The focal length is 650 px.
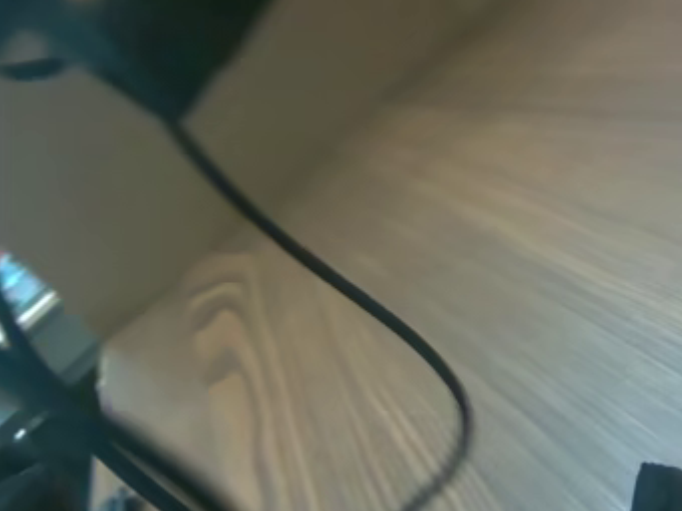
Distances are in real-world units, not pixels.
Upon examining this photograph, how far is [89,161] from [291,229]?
11.05 inches

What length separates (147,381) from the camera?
27.88 inches

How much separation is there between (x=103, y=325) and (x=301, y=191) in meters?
0.329

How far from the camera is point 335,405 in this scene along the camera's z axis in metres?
0.461

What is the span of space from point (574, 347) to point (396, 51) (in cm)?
62.5

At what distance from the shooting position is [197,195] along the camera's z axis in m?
0.874

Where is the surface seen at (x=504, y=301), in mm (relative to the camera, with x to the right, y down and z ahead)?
(108, 30, 425)

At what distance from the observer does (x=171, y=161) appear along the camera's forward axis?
85.2 cm

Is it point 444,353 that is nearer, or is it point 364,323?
point 444,353

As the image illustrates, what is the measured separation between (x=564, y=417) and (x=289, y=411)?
0.227 metres

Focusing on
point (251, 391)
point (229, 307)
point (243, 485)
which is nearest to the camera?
point (243, 485)

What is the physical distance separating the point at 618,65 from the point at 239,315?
1.413 feet

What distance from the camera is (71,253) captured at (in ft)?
2.792

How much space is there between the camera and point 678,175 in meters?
0.404

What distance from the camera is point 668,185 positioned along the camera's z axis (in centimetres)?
40.3

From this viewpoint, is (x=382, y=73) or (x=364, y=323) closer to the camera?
(x=364, y=323)

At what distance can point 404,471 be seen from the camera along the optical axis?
1.219ft

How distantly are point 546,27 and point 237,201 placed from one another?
17.45 inches

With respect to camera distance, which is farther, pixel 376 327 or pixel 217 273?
pixel 217 273

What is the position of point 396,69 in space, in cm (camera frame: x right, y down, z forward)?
(7.6, -25.6, 89.1)

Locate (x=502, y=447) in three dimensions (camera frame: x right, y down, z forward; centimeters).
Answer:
(8.5, 10.1, 33.9)

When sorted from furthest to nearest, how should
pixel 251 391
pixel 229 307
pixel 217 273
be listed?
pixel 217 273
pixel 229 307
pixel 251 391

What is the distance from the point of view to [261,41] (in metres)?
0.842
